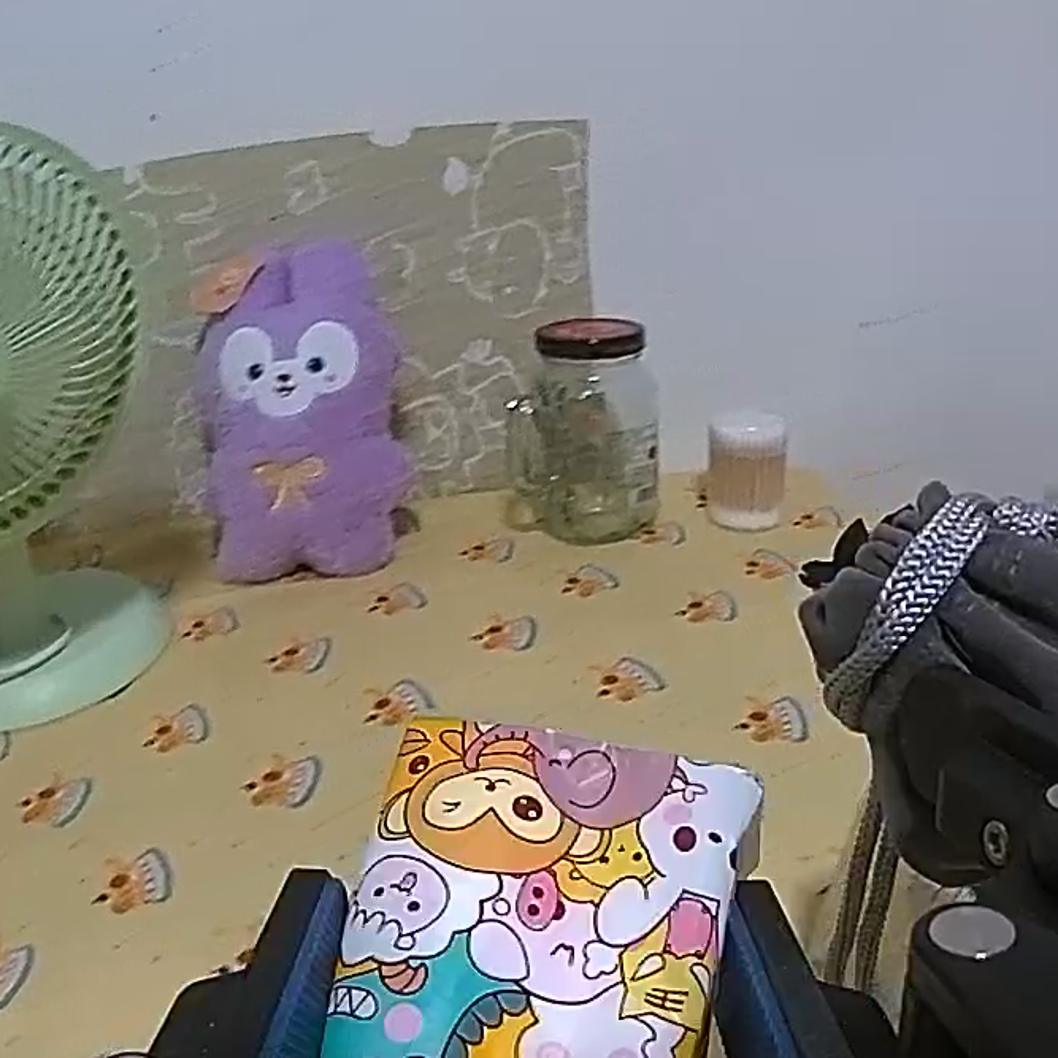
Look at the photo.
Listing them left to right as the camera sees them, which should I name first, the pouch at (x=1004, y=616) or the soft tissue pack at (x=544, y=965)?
the soft tissue pack
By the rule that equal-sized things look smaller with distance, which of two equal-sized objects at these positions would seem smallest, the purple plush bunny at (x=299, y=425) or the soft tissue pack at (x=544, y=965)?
the purple plush bunny
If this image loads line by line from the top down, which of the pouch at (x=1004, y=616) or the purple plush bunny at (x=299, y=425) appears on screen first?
the purple plush bunny
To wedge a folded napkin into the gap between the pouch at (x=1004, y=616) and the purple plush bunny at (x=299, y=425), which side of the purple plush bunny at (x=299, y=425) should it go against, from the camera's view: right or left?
right
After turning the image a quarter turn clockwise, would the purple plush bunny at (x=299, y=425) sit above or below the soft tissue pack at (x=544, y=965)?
above
